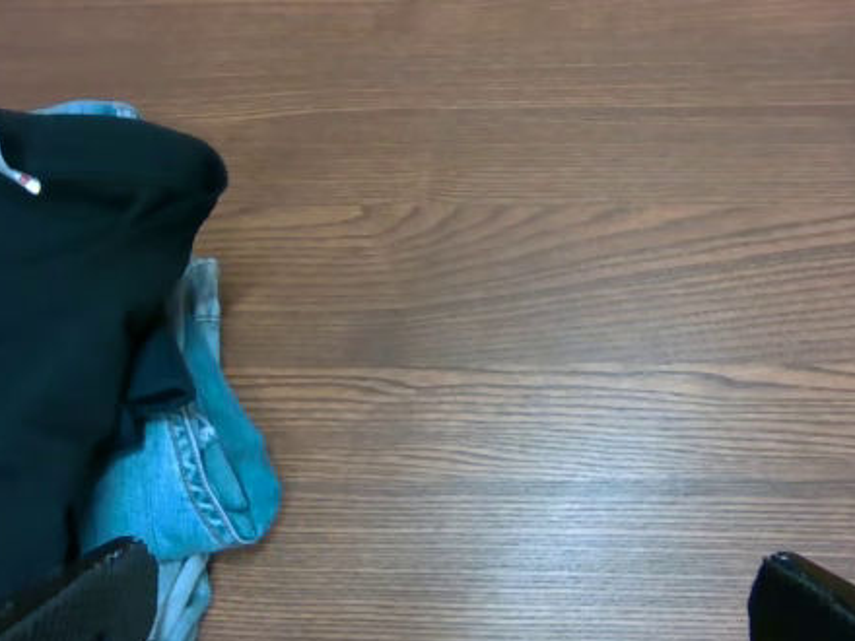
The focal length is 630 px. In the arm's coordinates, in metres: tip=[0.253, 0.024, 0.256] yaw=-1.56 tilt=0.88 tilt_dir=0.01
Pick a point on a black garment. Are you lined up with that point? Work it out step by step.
Black garment: pixel (4, 282)
Spot straight below the gripper: (452, 616)
Error right in the image ≈ -0.191 m
Error up in the image ≈ 0.125 m
Image right, in the arm's axes = (cos(yaw), sin(yaw)) = (cos(-1.56), sin(-1.56)) = (0.011, -1.000)
Image up, in the arm's axes = (-sin(yaw), cos(yaw)) = (1.000, 0.011)
Move = error right × image right + error up × image up = -0.191 × (0.011, -1.000) + 0.125 × (1.000, 0.011) = (0.123, 0.192) m
Target = tip + move = (0.253, 0.024) + (0.123, 0.192) = (0.376, 0.216) m
Length of the move = √(0.123² + 0.192²) = 0.228 m
Lined up (within 0.02 m)? 0.228 ≥ 0.02, so no
